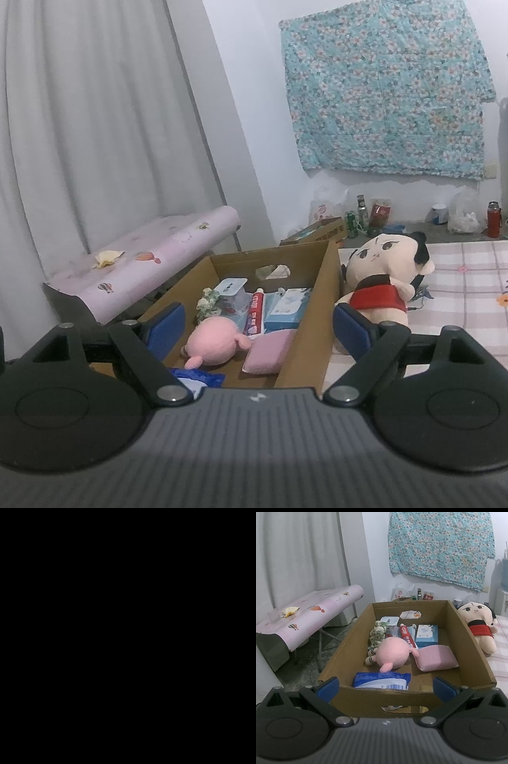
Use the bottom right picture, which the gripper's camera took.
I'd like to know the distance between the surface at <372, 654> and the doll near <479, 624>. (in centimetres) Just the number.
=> 30.2
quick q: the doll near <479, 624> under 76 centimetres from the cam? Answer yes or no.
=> Yes
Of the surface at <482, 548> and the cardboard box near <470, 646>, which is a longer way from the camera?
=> surface at <482, 548>
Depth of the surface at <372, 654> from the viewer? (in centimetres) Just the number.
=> 37.3
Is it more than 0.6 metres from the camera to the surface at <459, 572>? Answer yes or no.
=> Yes
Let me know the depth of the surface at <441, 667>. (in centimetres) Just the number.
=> 30.2
